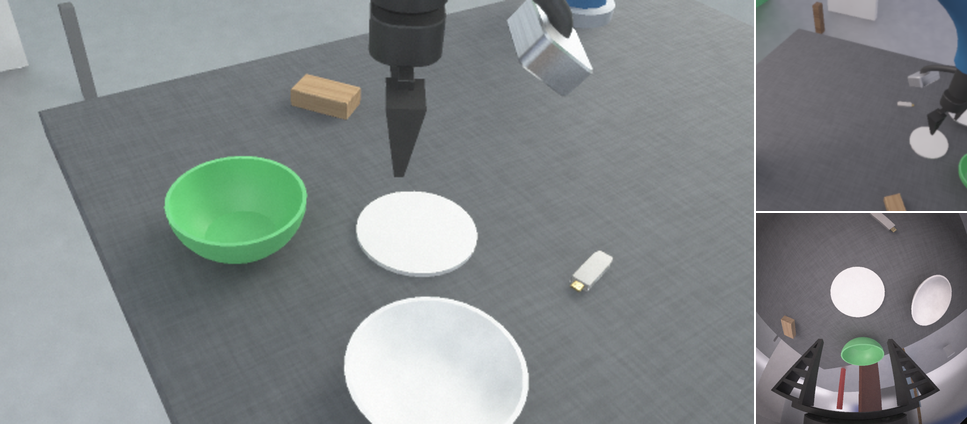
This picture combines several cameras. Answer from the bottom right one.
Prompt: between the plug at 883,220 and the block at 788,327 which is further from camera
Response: The block

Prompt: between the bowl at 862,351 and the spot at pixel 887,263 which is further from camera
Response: The bowl at 862,351

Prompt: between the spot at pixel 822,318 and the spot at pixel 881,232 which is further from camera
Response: The spot at pixel 822,318

